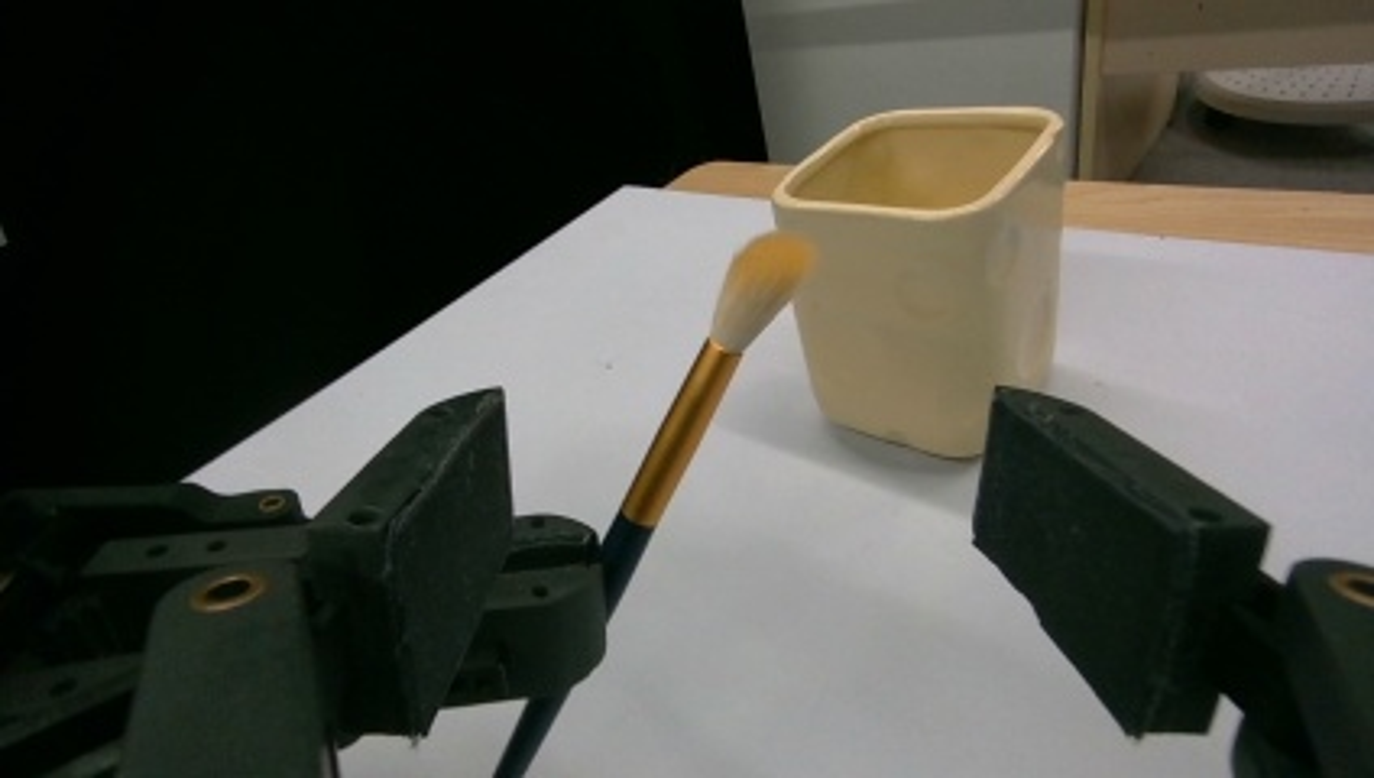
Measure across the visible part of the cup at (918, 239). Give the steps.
True size ≈ 13.0 cm
Edges: (918, 111), (918, 448)
Size in the image = 448 - 111 = 337 px
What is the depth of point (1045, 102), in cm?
127.6
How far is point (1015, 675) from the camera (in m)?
0.204
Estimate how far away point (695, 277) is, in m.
0.448
